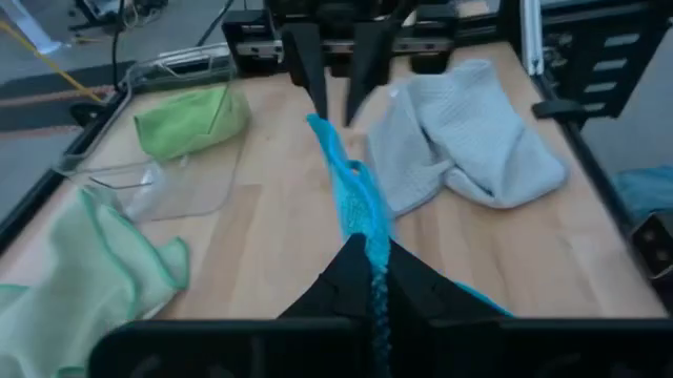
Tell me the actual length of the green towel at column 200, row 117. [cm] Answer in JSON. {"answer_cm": 16.5}
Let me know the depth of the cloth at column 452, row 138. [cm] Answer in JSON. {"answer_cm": 38.7}
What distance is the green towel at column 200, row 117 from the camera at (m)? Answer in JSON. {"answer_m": 0.492}
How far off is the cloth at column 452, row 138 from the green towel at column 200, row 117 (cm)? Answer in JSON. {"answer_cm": 35.0}
